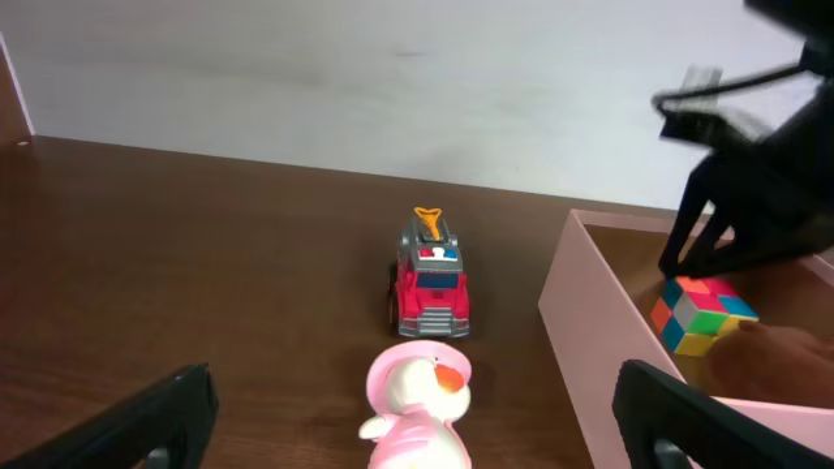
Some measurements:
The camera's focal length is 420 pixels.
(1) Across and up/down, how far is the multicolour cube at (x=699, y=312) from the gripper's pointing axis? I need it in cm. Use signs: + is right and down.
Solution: [22.8, 13.3]
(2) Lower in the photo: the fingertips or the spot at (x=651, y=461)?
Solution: the spot at (x=651, y=461)
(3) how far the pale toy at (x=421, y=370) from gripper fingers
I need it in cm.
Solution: 16.3
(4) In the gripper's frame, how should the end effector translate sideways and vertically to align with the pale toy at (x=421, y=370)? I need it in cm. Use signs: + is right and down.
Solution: [0.3, 11.1]
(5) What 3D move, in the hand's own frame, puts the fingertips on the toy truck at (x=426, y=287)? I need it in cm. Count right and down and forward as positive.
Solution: [0.7, 10.3, 19.8]
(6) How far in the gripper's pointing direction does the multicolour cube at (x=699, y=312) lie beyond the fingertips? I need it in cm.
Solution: 20.8
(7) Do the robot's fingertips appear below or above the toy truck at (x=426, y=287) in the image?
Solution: below
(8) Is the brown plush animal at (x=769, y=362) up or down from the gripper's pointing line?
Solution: down
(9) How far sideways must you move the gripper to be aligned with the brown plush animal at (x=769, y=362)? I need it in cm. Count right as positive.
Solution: 25.6
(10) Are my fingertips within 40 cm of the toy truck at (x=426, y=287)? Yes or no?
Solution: yes
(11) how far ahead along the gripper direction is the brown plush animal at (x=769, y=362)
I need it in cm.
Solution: 16.2
